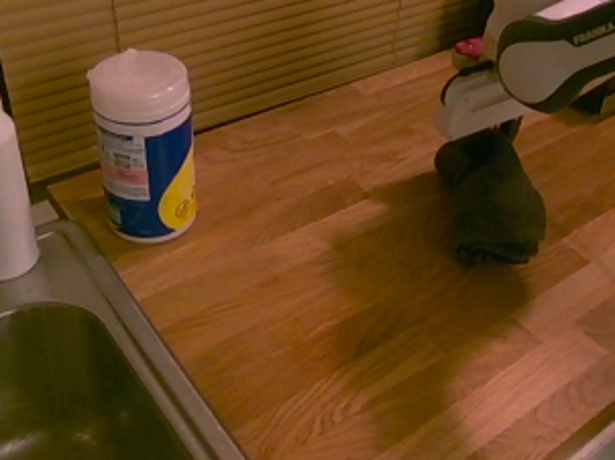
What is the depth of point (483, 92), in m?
0.945
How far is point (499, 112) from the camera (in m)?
0.989
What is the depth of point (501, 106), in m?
0.983
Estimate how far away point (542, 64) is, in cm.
77.2
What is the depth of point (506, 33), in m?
0.812
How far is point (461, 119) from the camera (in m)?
0.956
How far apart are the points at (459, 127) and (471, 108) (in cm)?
2.7
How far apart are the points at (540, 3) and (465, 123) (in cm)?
17.7
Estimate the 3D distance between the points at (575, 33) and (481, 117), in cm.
25.1
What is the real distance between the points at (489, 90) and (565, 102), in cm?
17.0
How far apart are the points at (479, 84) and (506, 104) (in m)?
0.064
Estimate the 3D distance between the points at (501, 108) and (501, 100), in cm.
1.4
